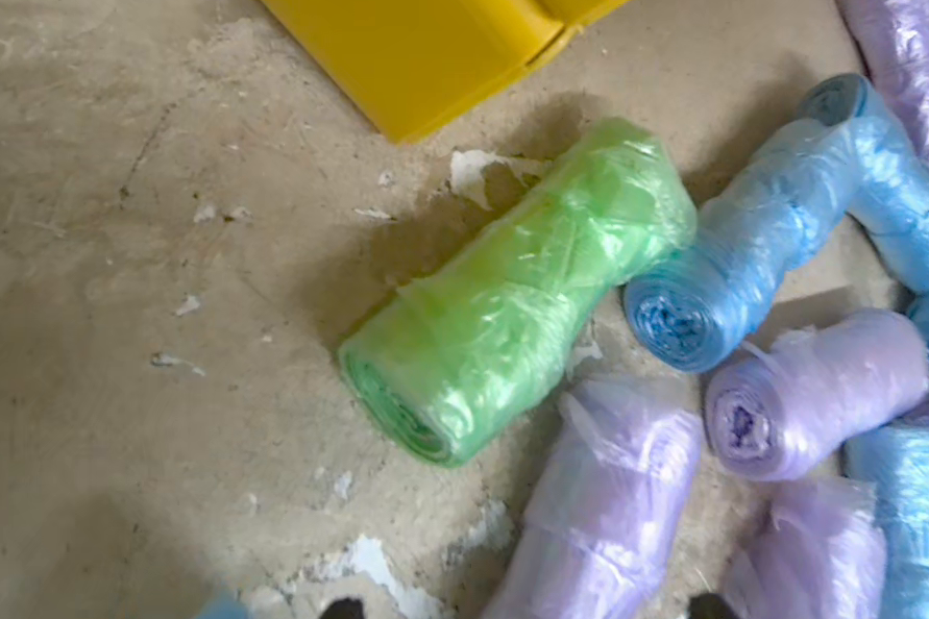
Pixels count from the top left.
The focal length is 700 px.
Can you tell me which is farther away, the green roll located at <462, 352> or the lilac roll located at <796, 400>?
(A) the lilac roll
(B) the green roll
A
How wide does the green roll located at <462, 352> measure?
(A) 3.5 cm
(B) 6.5 cm
A
wondering how long the green roll located at <462, 352> is
(A) 28.4 cm
(B) 6.2 cm
(C) 17.1 cm
(D) 10.3 cm
D
